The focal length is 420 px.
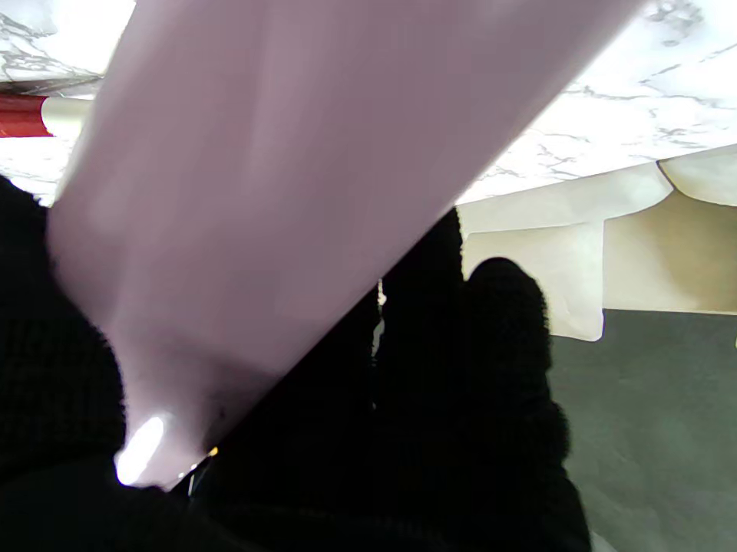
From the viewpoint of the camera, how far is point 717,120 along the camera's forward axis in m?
0.323

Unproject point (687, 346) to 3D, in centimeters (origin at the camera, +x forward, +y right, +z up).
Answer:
(49.4, 34.1, -7.8)

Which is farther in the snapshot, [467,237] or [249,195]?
[467,237]

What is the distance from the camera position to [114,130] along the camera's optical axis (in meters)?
0.065

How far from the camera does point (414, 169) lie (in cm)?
7.4

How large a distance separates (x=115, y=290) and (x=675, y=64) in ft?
1.014

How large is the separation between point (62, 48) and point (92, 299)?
27.1 centimetres

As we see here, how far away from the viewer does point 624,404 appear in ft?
1.722

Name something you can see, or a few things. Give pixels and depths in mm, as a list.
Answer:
- red-tipped handle (12, 116): 295 mm

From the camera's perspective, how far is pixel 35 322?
0.182 ft

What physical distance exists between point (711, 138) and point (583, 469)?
388mm

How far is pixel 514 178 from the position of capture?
0.464 m

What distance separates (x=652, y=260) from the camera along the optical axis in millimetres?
524

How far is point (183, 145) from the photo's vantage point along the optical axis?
65 millimetres

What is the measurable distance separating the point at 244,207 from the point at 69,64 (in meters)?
0.298

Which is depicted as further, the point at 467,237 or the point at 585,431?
the point at 467,237

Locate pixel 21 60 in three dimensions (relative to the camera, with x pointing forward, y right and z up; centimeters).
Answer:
(26.0, -23.5, 14.8)

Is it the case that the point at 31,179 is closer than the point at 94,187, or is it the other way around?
the point at 94,187
